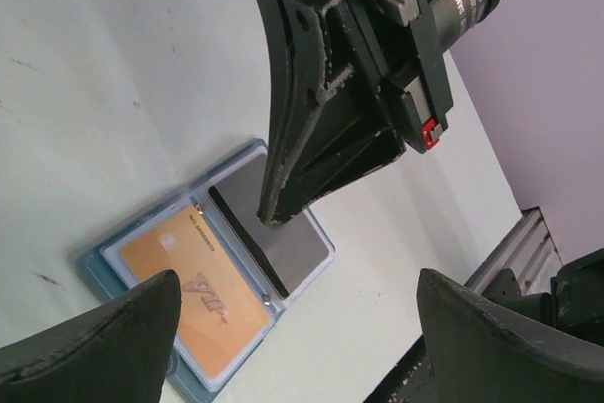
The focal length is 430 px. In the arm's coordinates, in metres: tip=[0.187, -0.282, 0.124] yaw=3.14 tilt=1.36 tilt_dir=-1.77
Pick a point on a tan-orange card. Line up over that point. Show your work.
Tan-orange card: at (225, 319)
Where the gripper would land: (154, 327)
Offset right in the image ≈ 0.036 m
Offset up in the image ≈ 0.008 m
Image right, in the arm's axes = (cos(yaw), sin(yaw)) = (cos(3.14), sin(3.14)) = (-1.000, 0.002)
Image up, in the arm's axes = (-sin(yaw), cos(yaw)) = (-0.002, -1.000)
Move = offset right × image right + offset up × image up = 0.036 × (-1.000, 0.002) + 0.008 × (-0.002, -1.000) = (-0.036, -0.008) m
Goal = tip + move = (0.187, -0.282) + (-0.036, -0.008) = (0.151, -0.290) m
Length of the move = √((-0.036)² + (-0.008)²) = 0.037 m
Already lined up (within 0.02 m)? 0.037 ≥ 0.02, so no
